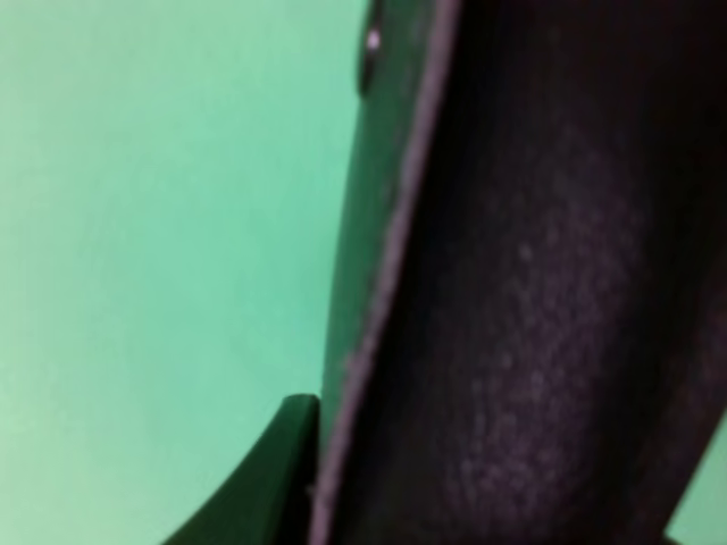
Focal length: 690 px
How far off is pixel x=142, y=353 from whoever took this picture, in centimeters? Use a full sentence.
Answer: Pixel x=142, y=353 lies at roughly 23.1 cm from the camera.
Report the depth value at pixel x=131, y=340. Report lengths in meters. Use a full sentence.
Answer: From where the picture was taken, pixel x=131, y=340 is about 0.229 m away.
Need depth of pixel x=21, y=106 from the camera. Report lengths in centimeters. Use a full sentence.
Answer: The distance from the camera to pixel x=21, y=106 is 20.1 cm.
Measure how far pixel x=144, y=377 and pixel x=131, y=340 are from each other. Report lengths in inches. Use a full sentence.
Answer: The Euclidean distance from pixel x=144, y=377 to pixel x=131, y=340 measures 0.6 in.
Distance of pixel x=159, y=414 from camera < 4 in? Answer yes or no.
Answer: No
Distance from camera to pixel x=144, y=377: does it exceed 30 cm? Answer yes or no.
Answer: No
